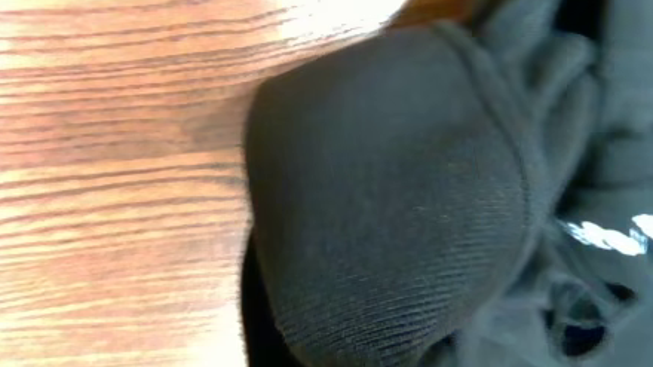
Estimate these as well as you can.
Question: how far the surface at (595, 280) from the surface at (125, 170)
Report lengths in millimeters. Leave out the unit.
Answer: 230

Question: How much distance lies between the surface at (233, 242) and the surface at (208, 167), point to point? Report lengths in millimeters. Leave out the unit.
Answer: 37

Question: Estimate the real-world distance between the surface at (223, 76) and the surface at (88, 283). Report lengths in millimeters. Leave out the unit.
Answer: 115

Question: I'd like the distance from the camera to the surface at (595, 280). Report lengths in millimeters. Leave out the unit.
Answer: 231

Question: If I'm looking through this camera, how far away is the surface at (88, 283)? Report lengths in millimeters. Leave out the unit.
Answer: 232

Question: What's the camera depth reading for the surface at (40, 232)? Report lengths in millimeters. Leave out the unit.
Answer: 224

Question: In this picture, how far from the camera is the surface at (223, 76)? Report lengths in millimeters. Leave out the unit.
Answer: 207

